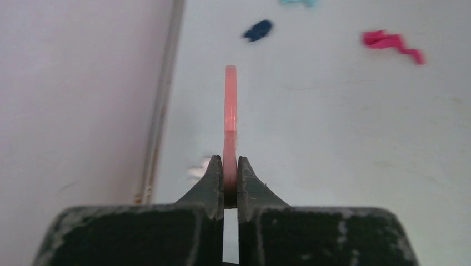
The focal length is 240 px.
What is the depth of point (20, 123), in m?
0.32
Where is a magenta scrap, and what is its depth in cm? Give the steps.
Pixel: (392, 44)
Edge pixels: (363, 33), (422, 54)
Size in the image = sqrt((422 - 363)^2 + (54 - 33)^2) = 63 px
Actual size ≈ 9.7 cm
Distance = focal length * actual size / size in the image = 240 * 9.7 / 63 = 37.0 cm
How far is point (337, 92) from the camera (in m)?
0.41
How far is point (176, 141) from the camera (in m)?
0.48
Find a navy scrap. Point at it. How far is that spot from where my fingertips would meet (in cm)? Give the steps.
Where the fingertips would meet: at (234, 162), depth ≈ 14.9 cm
Navy scrap: at (259, 30), depth ≈ 47.6 cm
Ahead = object depth - fingertip depth = 47.6 - 14.9 = 32.7 cm
Right of the fingertips ≈ 4.6 cm
Down from the fingertips ≈ -22.6 cm
Distance = sqrt(ahead^2 + right^2 + down^2) = sqrt(32.7^2 + 4.6^2 + (-22.6)^2) = 40.0 cm
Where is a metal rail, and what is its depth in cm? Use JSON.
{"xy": [161, 105], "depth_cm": 54.7}
